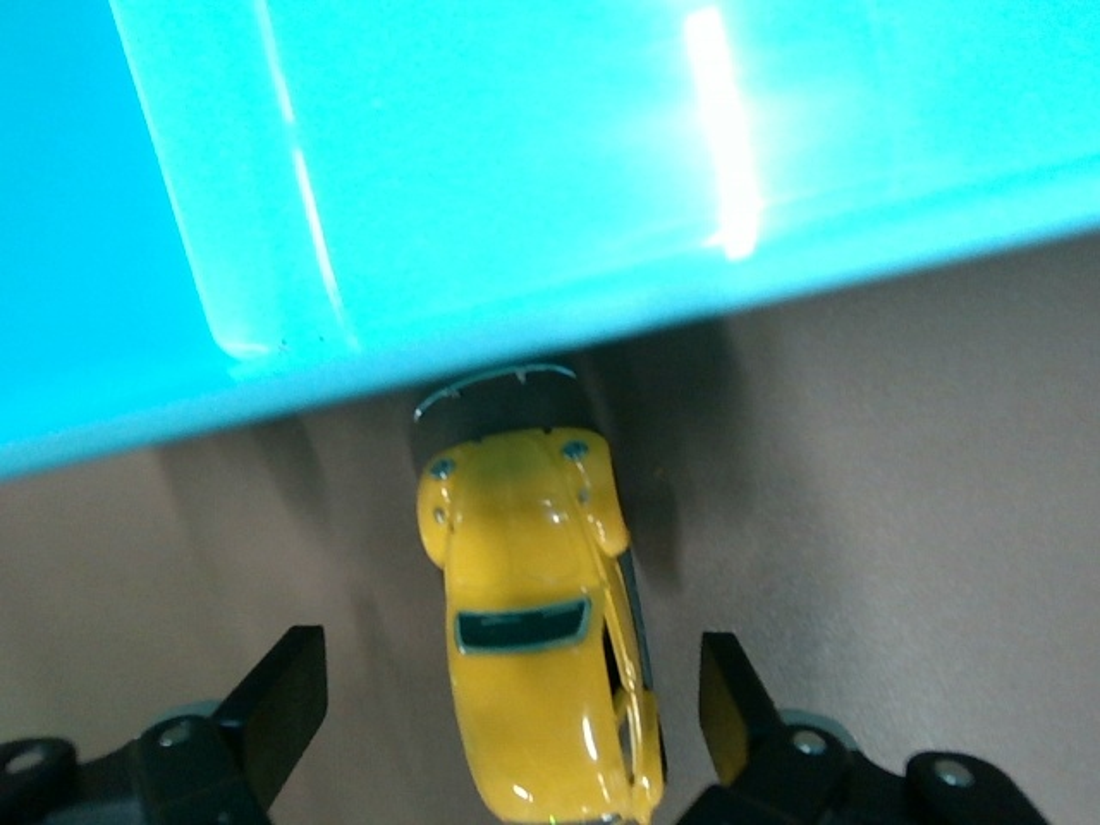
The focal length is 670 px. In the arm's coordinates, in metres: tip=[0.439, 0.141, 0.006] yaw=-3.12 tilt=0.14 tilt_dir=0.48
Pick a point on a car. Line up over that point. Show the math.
Car: pixel (535, 652)
Where the gripper would land: (513, 671)
Error right in the picture ≈ 0.008 m
Error up in the picture ≈ 0.016 m
Picture right, in the arm's axes = (cos(yaw), sin(yaw)) = (cos(-3.12), sin(-3.12)) = (-1.000, -0.022)
Picture up, in the arm's axes = (-sin(yaw), cos(yaw)) = (0.022, -1.000)
Move = error right × picture right + error up × picture up = 0.008 × (-1.000, -0.022) + 0.016 × (0.022, -1.000) = (-0.008, -0.016) m
New position = tip + move = (0.439, 0.141) + (-0.008, -0.016) = (0.431, 0.125) m
Length of the move = √((-0.008)² + (-0.016)²) = 0.018 m
Lined up before the move (within 0.02 m)? 0.018 < 0.02, so yes
